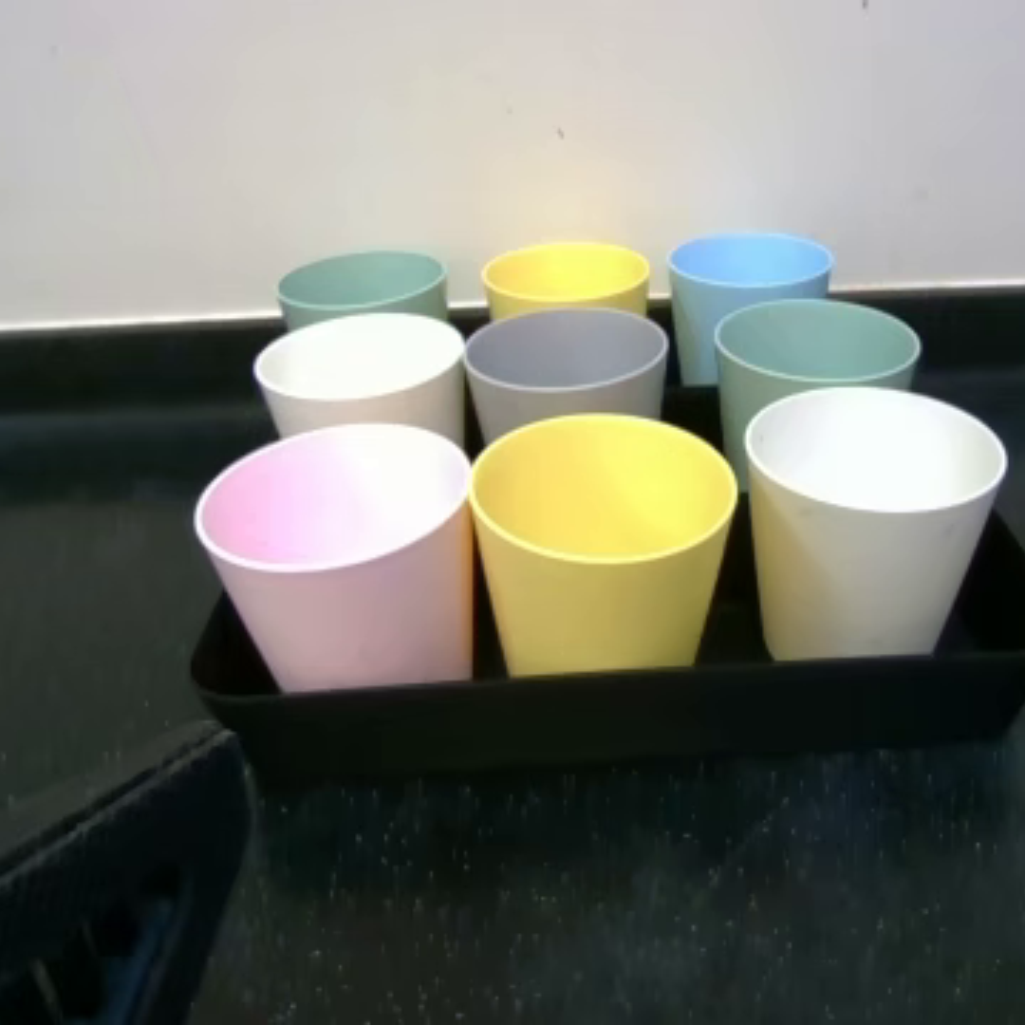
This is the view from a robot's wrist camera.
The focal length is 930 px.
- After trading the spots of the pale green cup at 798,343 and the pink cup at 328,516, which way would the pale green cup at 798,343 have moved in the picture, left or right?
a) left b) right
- a) left
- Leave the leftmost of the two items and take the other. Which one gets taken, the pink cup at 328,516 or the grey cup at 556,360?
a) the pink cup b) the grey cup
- b) the grey cup
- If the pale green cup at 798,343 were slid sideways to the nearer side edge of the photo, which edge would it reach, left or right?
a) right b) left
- a) right
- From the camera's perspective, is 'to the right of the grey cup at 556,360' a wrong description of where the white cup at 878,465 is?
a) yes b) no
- b) no
